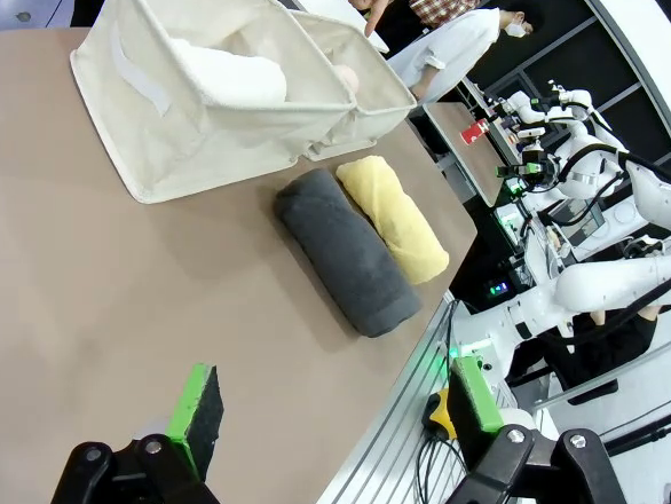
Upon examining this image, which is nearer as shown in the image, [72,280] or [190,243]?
[72,280]

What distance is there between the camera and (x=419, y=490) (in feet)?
2.168

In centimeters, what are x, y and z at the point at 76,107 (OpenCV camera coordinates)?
(-26.5, -15.0, 35.1)

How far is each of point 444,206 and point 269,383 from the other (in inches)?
28.59

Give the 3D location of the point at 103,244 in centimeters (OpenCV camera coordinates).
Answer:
(-19.8, -0.7, 31.7)

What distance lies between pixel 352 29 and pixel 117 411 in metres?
0.764

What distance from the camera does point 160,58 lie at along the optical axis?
0.305 meters

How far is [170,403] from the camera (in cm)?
29.7

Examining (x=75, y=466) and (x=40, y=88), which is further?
(x=40, y=88)

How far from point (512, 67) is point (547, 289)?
3.735 meters

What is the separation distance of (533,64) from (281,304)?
14.040 ft

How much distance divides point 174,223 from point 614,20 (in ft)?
14.304

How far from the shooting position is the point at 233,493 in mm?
293

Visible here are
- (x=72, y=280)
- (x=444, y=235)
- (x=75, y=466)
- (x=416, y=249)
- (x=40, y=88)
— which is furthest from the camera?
(x=444, y=235)

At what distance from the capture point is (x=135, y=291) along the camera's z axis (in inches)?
12.63

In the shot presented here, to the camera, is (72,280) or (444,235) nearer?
(72,280)

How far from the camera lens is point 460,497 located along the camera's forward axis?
0.079m

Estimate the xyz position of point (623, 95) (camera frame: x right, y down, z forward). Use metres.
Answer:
(2.807, -1.525, 3.157)

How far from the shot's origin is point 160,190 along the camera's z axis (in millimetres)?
378

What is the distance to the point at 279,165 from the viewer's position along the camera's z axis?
1.798 ft

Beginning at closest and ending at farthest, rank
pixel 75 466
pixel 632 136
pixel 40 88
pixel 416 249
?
pixel 75 466, pixel 40 88, pixel 416 249, pixel 632 136

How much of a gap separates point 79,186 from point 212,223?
0.146 meters

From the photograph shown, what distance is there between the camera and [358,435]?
427 millimetres
